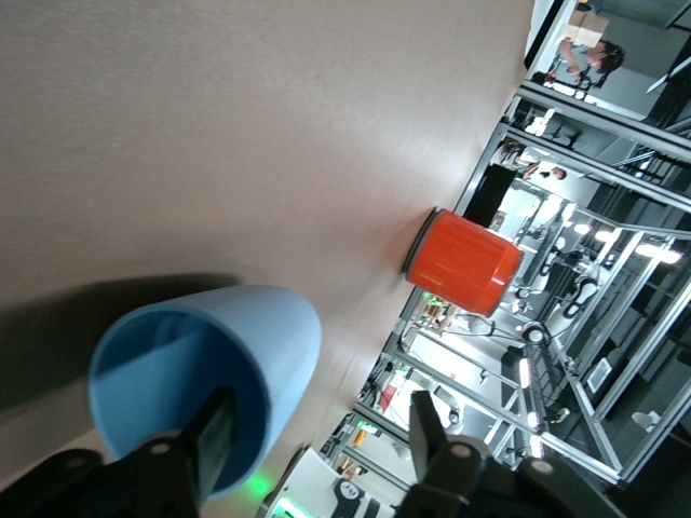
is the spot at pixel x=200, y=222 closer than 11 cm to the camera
no

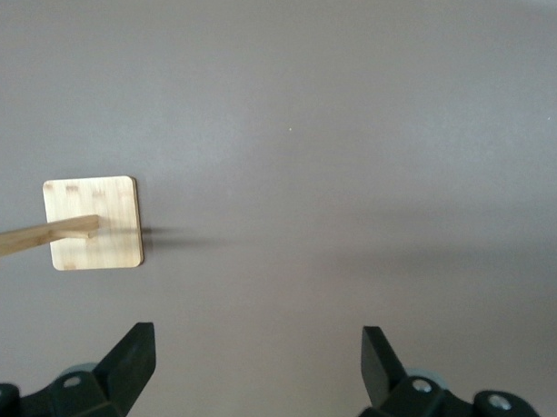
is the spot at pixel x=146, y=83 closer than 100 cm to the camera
yes

